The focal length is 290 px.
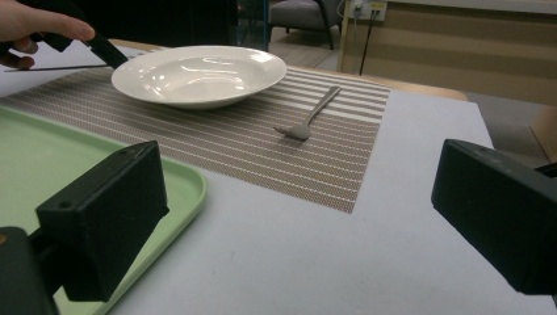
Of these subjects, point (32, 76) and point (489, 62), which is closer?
point (32, 76)

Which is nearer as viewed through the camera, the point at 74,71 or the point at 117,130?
the point at 117,130

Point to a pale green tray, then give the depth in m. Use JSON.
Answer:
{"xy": [40, 151], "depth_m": 0.261}

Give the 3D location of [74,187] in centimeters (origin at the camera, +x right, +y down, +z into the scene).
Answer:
(-4.6, 0.7, 6.5)

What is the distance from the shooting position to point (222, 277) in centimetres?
16.8

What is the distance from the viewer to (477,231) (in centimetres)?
7.4

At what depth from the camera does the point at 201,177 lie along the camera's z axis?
0.721ft

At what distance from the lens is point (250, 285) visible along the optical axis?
164mm

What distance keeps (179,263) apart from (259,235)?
0.053m

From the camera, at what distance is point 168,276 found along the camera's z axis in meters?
0.168

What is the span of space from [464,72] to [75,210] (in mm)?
1654

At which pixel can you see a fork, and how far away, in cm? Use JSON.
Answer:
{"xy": [309, 118], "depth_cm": 32.6}

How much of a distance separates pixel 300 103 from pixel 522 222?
32.0 centimetres

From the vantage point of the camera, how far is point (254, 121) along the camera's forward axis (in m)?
0.325

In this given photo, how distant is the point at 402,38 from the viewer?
136.0cm

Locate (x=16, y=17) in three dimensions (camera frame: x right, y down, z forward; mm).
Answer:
(-282, -151, 307)

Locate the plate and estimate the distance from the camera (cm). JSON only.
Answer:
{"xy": [197, 72], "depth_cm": 41.9}

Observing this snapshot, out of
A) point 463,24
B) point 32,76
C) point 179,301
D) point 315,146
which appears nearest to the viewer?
point 179,301

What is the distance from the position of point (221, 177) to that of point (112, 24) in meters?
1.198

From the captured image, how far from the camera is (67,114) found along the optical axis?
327 mm
